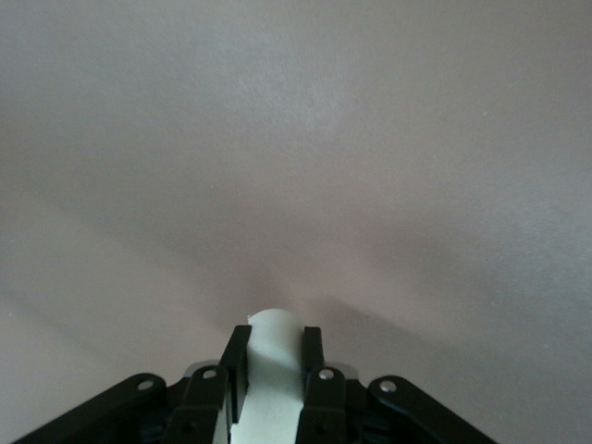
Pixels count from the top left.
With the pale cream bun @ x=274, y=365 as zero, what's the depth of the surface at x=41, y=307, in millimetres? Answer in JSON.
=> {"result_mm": 128}
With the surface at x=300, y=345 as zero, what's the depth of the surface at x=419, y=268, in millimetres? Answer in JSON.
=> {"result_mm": 51}
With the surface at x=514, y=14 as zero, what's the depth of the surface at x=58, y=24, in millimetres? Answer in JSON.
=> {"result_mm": 54}
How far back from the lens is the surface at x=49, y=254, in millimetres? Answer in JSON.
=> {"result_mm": 260}
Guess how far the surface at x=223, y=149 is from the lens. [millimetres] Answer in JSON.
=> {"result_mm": 217}
